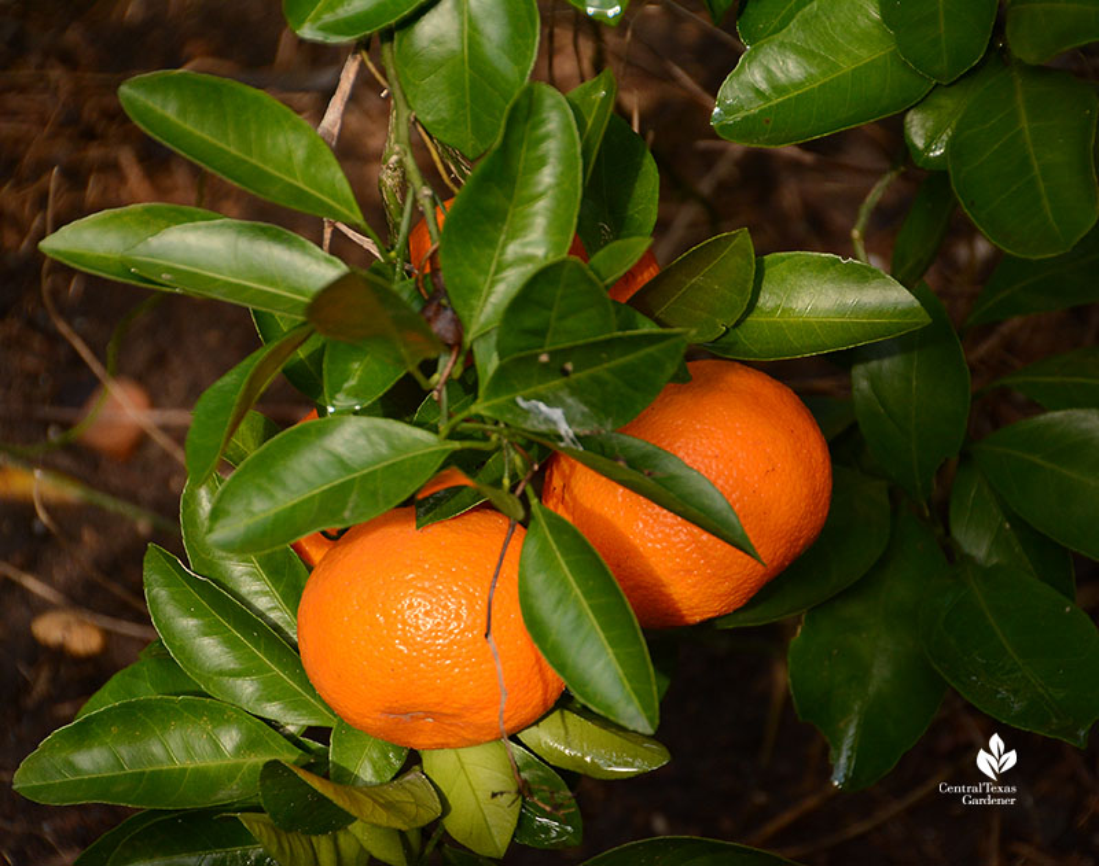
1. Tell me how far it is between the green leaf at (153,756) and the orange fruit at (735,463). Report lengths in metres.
0.164
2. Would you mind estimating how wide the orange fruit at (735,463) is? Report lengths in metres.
0.058
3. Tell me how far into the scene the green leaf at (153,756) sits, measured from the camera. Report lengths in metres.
0.390
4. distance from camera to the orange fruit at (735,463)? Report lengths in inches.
13.8
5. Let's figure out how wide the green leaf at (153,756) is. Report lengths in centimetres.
2.7
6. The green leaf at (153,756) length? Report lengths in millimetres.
70
